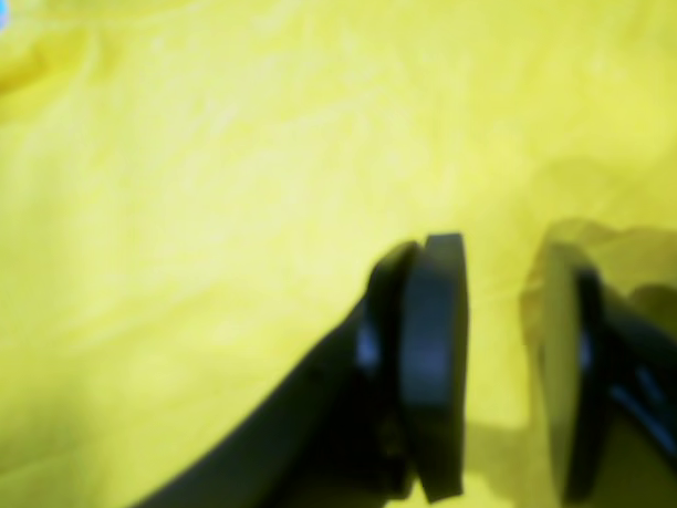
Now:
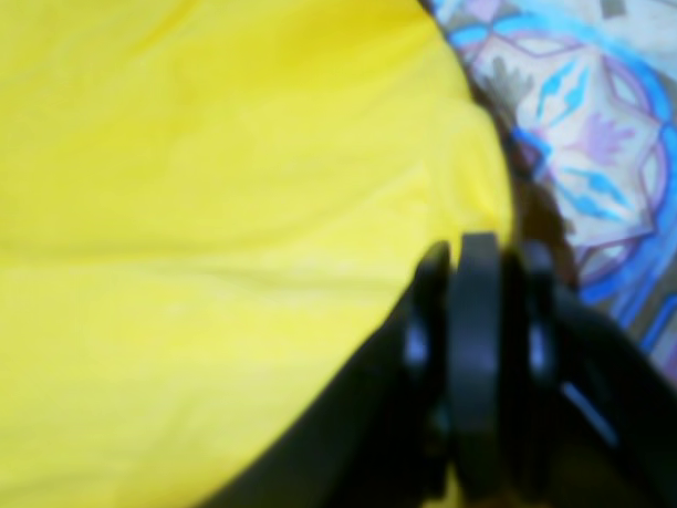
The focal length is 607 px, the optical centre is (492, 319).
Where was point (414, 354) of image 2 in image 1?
on the gripper
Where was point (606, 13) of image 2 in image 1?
out of view
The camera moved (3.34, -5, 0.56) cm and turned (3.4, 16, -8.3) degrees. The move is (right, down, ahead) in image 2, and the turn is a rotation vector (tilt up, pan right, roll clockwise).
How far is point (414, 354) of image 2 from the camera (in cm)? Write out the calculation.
Same point in image 1: it moves with the camera, so can't triangulate
Estimated depth ≈ 8.6 cm
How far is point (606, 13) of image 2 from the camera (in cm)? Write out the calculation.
Same point in image 1: out of view, so can't triangulate
Estimated depth ≈ 17.9 cm
